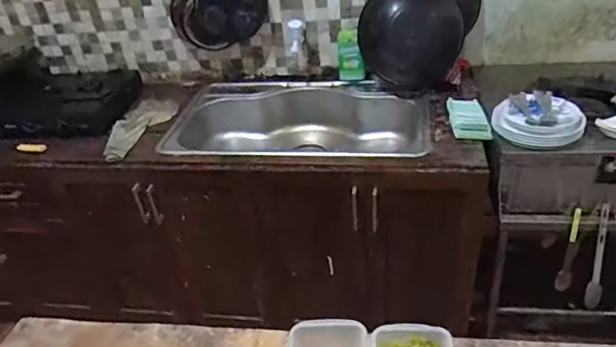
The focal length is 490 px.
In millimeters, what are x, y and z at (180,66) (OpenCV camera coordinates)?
(-509, -430, 1978)

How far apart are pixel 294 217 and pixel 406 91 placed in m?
0.58

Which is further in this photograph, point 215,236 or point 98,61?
point 98,61

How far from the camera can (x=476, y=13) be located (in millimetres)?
1677

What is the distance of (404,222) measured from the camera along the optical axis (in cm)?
145.1

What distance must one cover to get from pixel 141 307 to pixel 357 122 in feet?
3.44

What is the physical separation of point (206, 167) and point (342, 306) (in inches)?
24.52

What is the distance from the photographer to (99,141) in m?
1.74

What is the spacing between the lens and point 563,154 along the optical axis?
1290 mm

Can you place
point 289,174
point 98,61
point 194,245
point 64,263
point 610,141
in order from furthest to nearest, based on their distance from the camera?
point 98,61 > point 64,263 > point 194,245 > point 289,174 > point 610,141

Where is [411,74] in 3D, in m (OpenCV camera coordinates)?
(0.342, -0.328, 1.642)

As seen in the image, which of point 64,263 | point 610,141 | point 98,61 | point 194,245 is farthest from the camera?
point 98,61

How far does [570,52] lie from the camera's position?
1639 mm

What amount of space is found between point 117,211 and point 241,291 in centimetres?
50.4

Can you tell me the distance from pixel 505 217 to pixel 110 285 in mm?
1406

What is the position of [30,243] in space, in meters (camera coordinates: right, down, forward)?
(-1.004, 0.252, 1.786)

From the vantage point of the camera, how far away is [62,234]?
1.77m

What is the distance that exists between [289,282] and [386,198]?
459mm

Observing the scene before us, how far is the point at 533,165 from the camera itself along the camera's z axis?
4.341 feet

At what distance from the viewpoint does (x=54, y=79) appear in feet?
6.45

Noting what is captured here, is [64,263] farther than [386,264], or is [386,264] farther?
[64,263]

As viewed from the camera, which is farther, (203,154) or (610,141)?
(203,154)

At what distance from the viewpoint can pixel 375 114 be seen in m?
1.80
